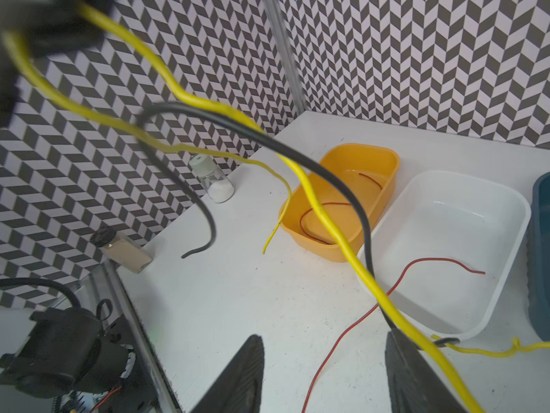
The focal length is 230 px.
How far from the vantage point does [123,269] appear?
67.2 centimetres

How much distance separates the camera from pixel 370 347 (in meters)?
0.301

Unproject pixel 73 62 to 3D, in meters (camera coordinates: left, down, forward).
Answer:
(0.385, -0.263, 0.539)

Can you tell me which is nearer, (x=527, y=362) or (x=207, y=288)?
(x=527, y=362)

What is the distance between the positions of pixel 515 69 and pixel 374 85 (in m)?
0.304

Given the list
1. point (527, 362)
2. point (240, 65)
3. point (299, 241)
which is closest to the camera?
point (527, 362)

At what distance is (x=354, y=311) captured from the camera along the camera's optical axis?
0.344 meters

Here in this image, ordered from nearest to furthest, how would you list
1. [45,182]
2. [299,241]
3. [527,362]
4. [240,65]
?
1. [527,362]
2. [299,241]
3. [45,182]
4. [240,65]

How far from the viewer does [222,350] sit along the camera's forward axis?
399 mm

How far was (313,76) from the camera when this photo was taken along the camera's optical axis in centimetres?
76.8

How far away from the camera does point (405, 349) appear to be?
6.8cm

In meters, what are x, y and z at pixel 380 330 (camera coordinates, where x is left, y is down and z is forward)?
(-0.154, 0.169, 0.308)

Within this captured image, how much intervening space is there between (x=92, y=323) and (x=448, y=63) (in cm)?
76.1

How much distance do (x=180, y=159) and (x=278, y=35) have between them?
47.9 cm

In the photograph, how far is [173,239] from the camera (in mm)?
683

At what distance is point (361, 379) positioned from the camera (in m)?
0.282

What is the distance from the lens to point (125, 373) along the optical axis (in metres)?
0.414

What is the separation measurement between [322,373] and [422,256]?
231 millimetres

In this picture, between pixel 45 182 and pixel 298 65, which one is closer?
pixel 45 182

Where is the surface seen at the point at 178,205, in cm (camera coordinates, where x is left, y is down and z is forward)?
(27.0, 0.1, 73.2)

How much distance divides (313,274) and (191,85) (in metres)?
0.565

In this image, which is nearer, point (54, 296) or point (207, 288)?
point (207, 288)

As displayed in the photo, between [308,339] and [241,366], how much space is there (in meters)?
0.318
